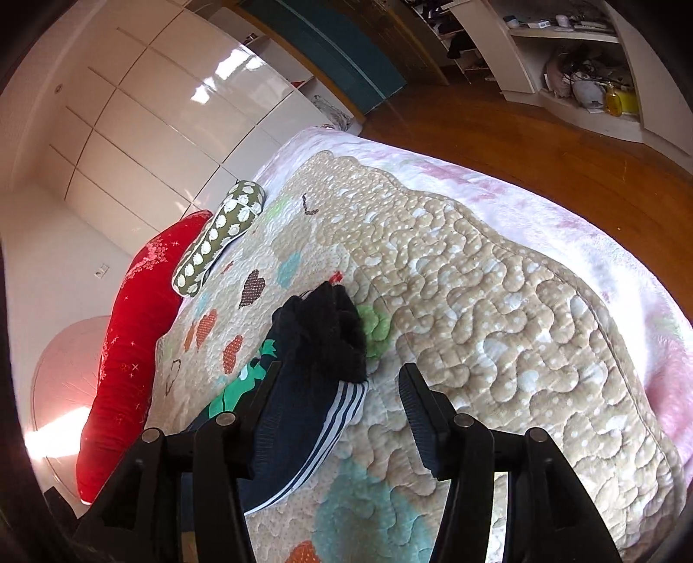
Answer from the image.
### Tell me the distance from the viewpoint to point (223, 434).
6.7 cm

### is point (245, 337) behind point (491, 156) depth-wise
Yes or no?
No

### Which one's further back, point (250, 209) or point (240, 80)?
Point (240, 80)

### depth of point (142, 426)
58.9 cm

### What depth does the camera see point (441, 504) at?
9.4 cm

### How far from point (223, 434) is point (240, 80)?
233.1 cm

